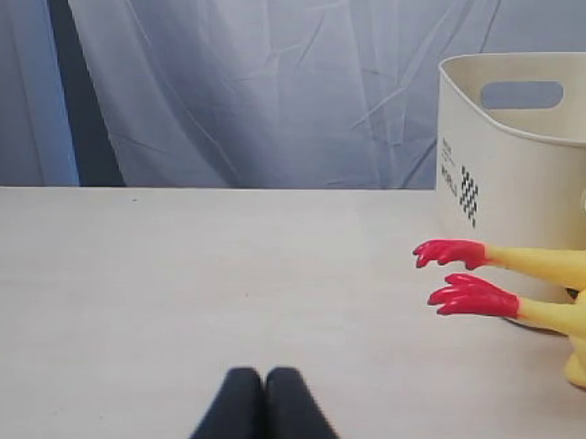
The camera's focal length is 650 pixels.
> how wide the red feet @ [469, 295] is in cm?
Approx. 2.0cm
